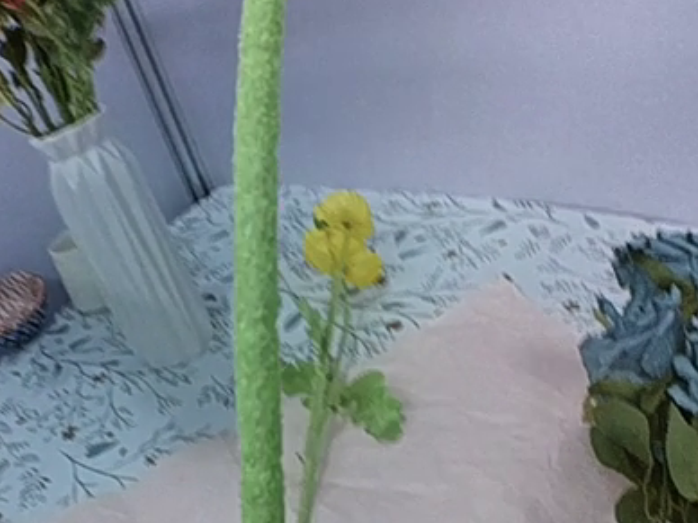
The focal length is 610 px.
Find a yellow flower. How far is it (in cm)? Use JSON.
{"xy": [346, 211], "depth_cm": 50.1}
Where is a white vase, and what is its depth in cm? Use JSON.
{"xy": [101, 193], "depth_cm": 46.5}
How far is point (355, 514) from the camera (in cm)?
37.0
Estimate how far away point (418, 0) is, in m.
0.516
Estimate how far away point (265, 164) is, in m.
0.079
